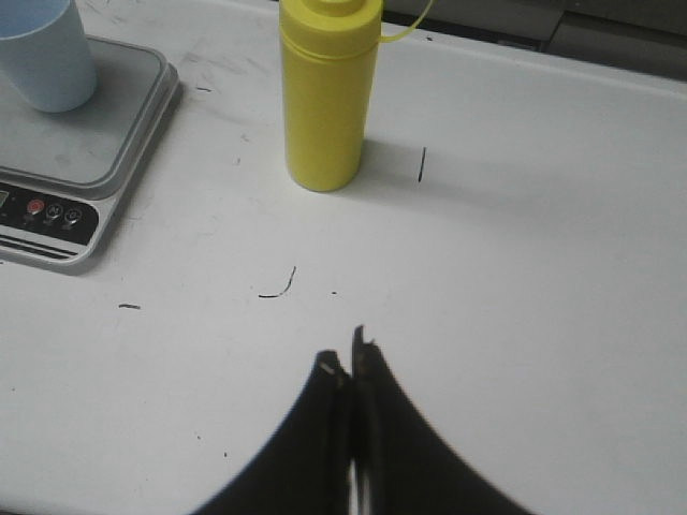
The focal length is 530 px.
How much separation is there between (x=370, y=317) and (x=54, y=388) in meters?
0.220

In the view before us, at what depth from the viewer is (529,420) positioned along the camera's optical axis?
36.7cm

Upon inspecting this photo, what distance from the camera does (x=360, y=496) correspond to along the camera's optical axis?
0.094m

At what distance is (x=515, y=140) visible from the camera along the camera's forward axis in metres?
0.488

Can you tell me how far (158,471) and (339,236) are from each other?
0.208 m

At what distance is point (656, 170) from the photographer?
0.483m

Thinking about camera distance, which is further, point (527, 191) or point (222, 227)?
point (527, 191)

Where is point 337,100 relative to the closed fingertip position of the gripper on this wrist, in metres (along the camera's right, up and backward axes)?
(-0.005, 0.127, -0.230)

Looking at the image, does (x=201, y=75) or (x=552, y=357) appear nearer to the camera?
(x=552, y=357)

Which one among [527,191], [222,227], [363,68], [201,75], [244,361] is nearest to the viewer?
[363,68]

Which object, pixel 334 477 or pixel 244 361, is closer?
pixel 334 477

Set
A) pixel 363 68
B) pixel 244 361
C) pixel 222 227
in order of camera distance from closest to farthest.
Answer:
pixel 363 68 → pixel 244 361 → pixel 222 227

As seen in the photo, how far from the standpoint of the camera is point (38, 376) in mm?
355

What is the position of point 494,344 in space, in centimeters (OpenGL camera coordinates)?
(11.4, -7.4, -39.1)

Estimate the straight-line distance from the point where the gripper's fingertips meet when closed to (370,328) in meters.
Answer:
0.276

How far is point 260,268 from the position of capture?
15.97 inches

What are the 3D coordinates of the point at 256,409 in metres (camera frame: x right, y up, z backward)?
(-0.057, -0.110, -0.357)

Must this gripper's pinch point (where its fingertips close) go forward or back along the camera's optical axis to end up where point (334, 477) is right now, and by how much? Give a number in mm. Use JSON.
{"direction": "back", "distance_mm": 48}

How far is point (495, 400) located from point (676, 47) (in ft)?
1.299

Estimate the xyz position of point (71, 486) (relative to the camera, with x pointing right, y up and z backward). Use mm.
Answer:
(-164, -148, -326)

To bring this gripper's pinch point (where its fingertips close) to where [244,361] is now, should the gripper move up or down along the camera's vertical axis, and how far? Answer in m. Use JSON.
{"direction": "down", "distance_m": 0.049}

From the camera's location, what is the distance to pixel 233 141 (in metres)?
0.460

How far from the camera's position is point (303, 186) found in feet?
1.449

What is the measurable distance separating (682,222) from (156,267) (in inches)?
17.22

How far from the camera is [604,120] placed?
50.6 centimetres

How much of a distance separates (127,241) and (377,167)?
0.699 feet

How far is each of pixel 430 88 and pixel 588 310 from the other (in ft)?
0.812
